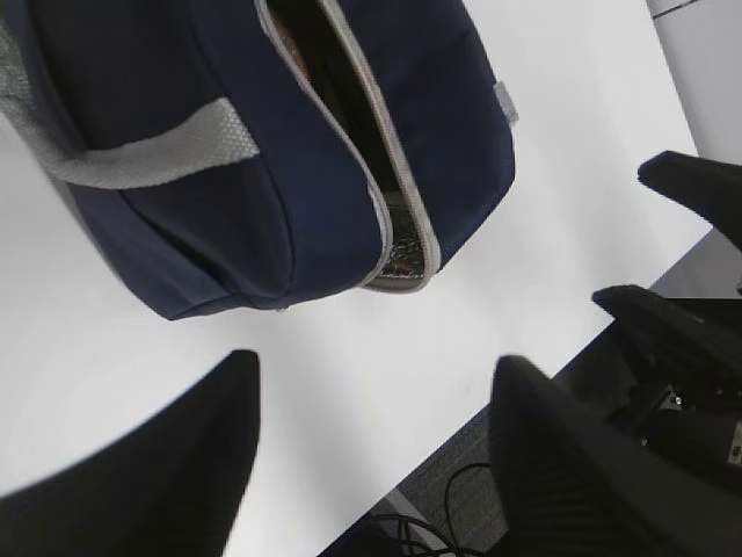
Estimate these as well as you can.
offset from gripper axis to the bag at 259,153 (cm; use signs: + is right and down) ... (-3.4, -4.3)
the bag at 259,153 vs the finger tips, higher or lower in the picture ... higher
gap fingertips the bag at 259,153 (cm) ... 8.1
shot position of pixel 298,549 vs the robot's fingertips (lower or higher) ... lower
